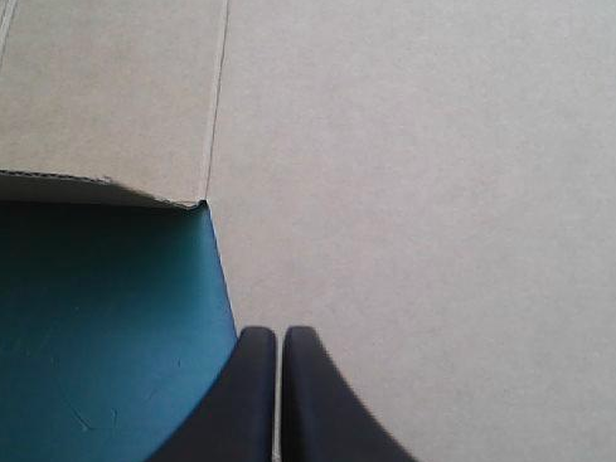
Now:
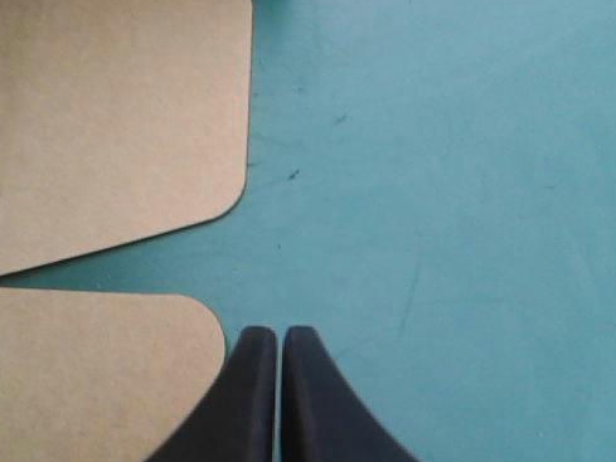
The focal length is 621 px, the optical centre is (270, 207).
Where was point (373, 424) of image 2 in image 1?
on the gripper
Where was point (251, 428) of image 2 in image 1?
on the gripper
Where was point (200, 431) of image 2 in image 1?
on the gripper
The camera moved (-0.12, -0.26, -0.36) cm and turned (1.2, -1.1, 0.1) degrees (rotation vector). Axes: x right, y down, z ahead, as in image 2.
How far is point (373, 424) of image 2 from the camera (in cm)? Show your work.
Same point in image 1: it moves with the camera, so can't triangulate
Estimated depth ≈ 8.5 cm
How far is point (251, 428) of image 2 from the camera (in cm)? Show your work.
Same point in image 1: it moves with the camera, so can't triangulate
Estimated depth ≈ 8.2 cm
